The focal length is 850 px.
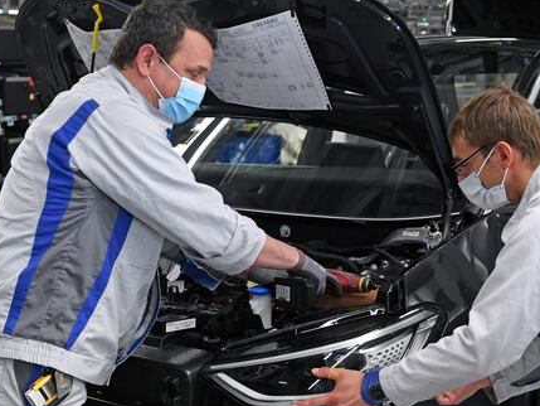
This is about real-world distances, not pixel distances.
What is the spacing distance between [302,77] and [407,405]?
111 cm

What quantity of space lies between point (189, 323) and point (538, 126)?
1106 mm

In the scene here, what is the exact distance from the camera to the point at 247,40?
8.41 ft

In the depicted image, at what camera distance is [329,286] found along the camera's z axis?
8.12ft

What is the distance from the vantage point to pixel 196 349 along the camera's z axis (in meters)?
2.32

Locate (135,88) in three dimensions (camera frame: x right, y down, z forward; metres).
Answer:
(-0.33, -0.28, 2.11)

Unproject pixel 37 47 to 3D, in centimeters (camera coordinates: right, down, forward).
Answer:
(-82, -55, 308)

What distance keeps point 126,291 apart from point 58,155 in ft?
1.16

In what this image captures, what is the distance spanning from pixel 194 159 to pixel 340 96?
117 cm

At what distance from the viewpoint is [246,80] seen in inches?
108

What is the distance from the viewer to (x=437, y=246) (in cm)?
245

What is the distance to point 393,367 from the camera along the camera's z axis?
6.46ft

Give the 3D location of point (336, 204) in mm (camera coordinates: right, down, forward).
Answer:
(255, 7, 3219)

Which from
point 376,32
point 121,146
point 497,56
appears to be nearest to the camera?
point 121,146

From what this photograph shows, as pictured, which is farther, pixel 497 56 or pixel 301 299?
pixel 497 56

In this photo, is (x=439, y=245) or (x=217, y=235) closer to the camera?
(x=217, y=235)

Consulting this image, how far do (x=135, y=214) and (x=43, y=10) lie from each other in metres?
1.17

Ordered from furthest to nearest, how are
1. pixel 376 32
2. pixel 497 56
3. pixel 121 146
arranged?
pixel 497 56
pixel 376 32
pixel 121 146

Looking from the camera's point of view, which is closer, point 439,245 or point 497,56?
point 439,245

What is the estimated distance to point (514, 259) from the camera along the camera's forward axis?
1760mm

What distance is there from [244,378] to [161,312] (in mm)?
545

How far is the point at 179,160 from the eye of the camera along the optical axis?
2027 mm

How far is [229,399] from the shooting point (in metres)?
2.17
